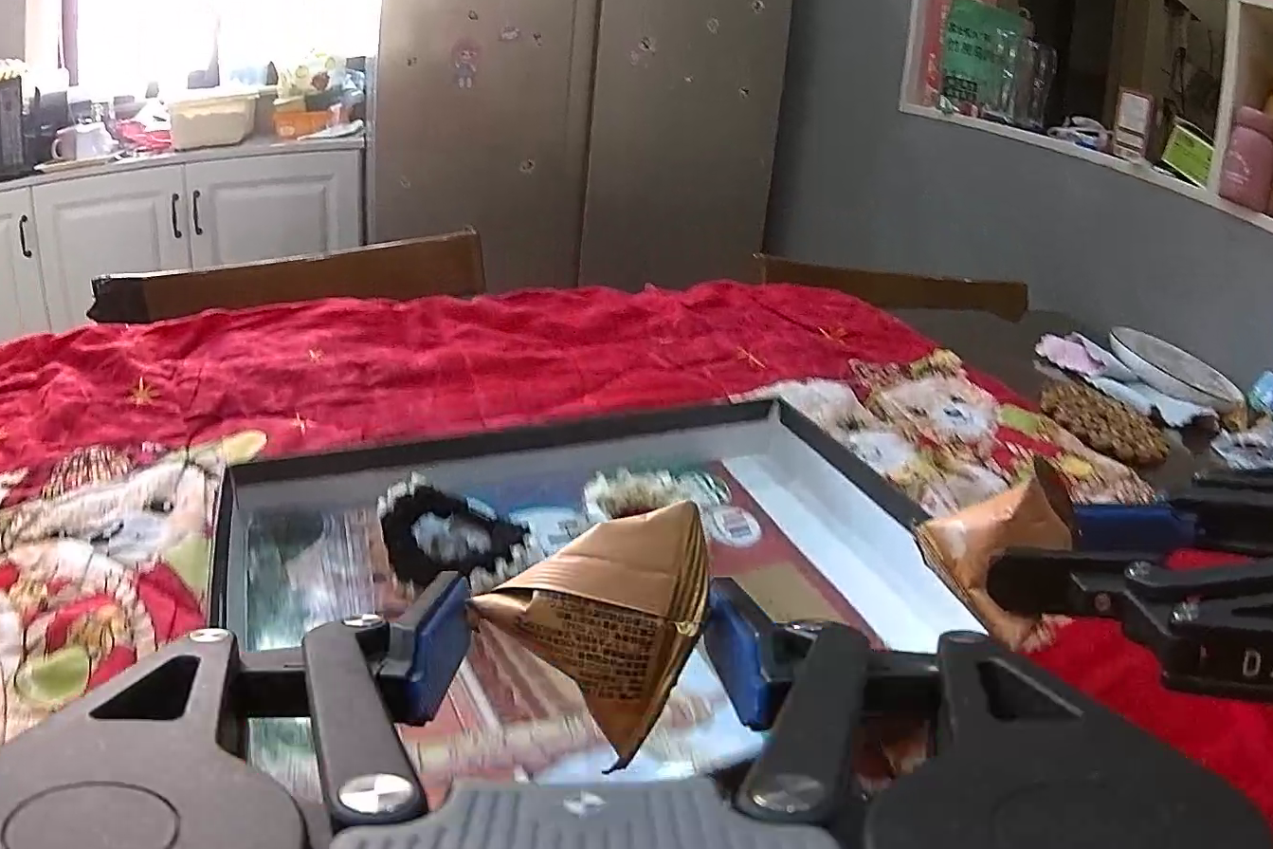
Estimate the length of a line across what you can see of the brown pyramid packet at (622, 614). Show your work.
Physical span ≈ 3.9 cm
Edges: (561, 671), (704, 540)
Apparent span = sqrt((704 - 561)^2 + (671 - 540)^2) = 194 px
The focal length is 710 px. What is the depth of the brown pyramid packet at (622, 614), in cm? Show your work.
Distance = focal length * physical span / apparent span = 710 * 3.9 / 194 = 14.3 cm
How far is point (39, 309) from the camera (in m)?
1.437
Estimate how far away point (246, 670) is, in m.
0.091
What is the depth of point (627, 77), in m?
1.361
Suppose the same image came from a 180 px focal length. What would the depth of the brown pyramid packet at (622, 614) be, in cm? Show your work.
Distance = focal length * physical span / apparent span = 180 * 3.9 / 194 = 3.6 cm
